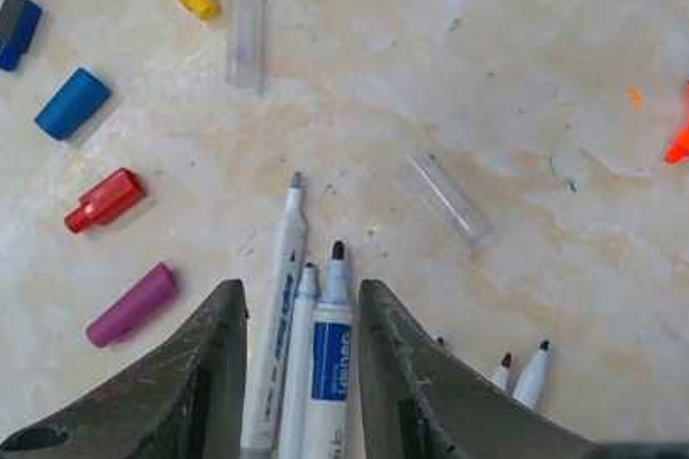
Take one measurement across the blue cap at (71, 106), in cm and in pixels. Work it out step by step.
Physical span: about 3.0 cm
Endpoints: (48, 132), (96, 80)
Apparent span = sqrt((96 - 48)^2 + (132 - 80)^2) = 71 px
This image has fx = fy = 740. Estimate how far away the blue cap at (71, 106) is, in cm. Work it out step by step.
Distance = focal length * physical span / apparent span = 740 * 3.0 / 71 = 31.3 cm
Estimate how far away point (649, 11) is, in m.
0.281
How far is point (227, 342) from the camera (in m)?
0.113
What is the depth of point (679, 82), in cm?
27.3
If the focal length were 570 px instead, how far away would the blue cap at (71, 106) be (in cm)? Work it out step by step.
Distance = focal length * physical span / apparent span = 570 * 3.0 / 71 = 24.1 cm
